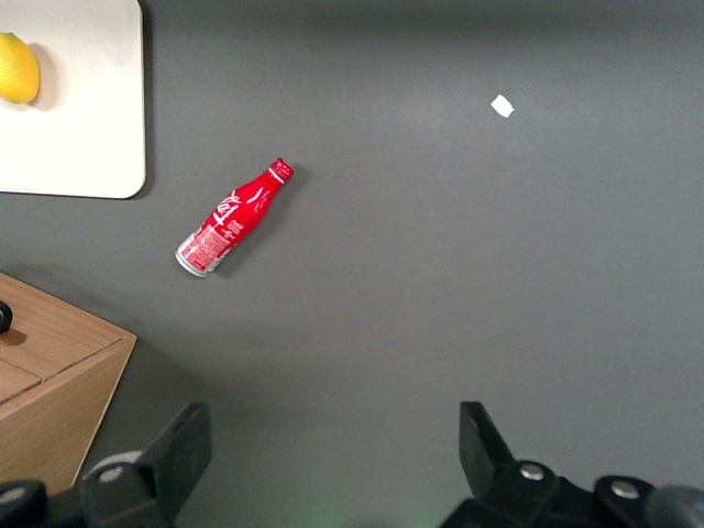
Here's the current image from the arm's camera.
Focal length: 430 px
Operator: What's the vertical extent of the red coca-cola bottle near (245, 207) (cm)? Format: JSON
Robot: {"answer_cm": 5.2}
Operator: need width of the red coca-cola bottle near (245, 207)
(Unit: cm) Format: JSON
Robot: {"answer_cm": 5.0}
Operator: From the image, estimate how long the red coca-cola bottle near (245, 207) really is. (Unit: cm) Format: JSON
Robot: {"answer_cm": 19.0}
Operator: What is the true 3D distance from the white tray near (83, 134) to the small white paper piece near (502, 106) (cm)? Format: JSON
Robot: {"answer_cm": 56.3}
